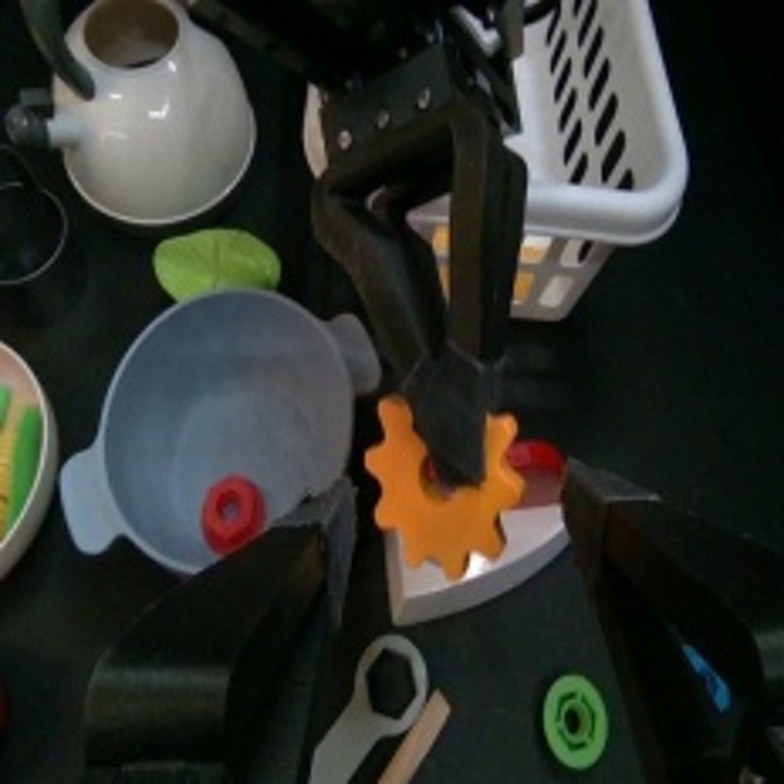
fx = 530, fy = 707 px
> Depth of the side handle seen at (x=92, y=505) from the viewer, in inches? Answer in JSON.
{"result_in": 9}
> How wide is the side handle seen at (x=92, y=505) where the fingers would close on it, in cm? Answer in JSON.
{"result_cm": 2}
